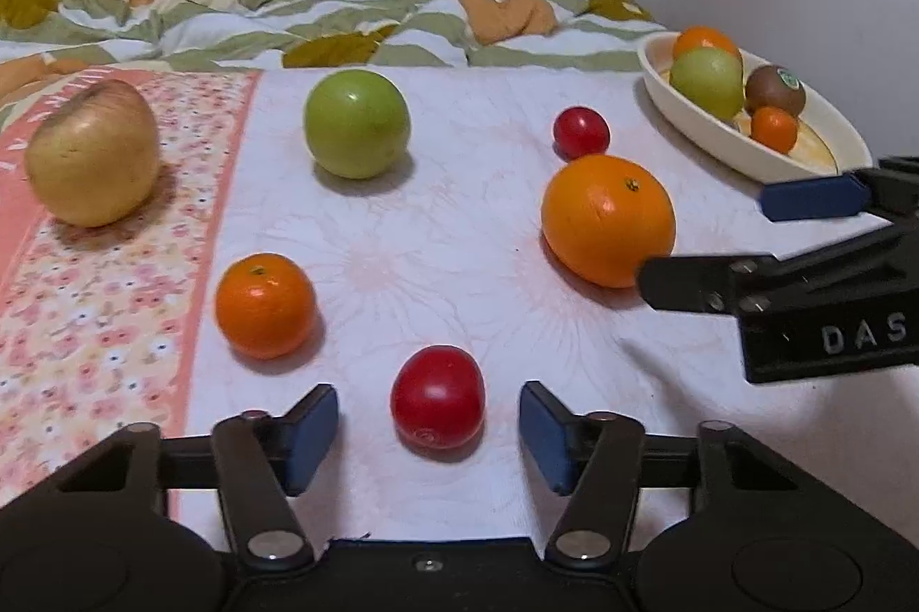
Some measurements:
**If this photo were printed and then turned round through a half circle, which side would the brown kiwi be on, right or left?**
Left.

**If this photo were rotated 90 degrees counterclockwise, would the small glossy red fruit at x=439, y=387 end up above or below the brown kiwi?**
Below.

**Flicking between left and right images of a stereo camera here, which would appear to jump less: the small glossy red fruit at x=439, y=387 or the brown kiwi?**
The brown kiwi.

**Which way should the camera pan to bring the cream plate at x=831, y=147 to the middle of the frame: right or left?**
Right.

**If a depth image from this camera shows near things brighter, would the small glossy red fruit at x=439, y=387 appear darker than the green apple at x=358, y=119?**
No.

